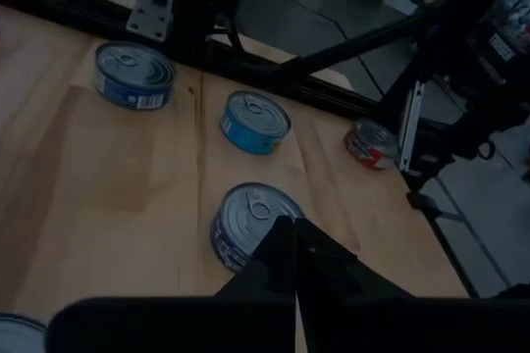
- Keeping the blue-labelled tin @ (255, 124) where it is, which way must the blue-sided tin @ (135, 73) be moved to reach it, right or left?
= right
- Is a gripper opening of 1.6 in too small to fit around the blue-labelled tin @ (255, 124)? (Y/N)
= Y
